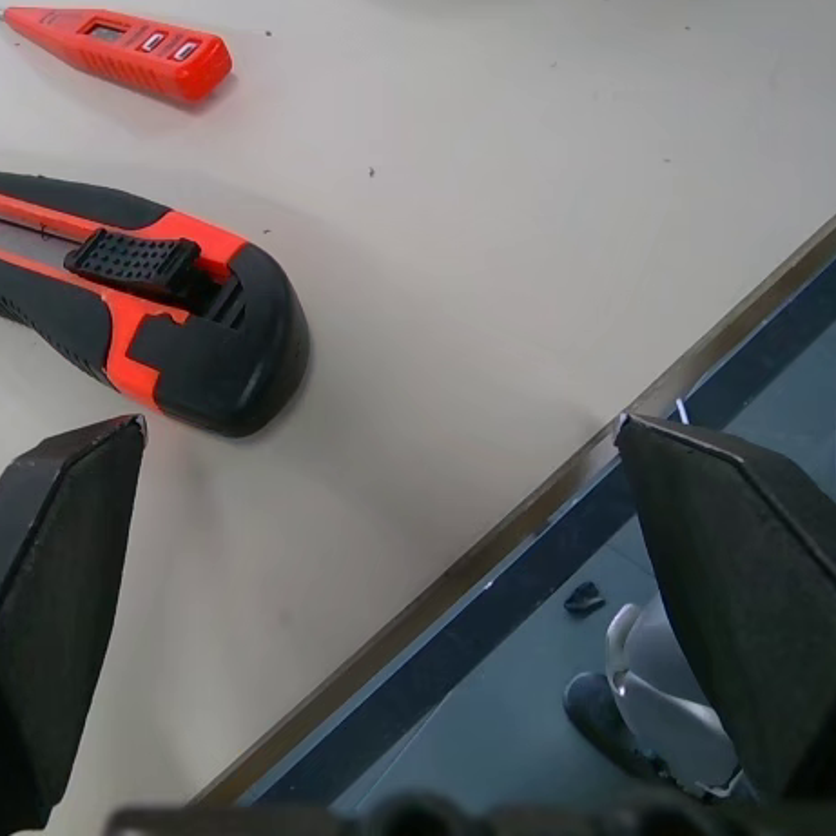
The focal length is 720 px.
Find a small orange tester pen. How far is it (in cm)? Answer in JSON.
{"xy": [156, 57], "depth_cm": 17.8}
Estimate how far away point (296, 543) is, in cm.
11.3
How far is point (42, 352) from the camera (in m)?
0.145
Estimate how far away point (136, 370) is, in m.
0.124
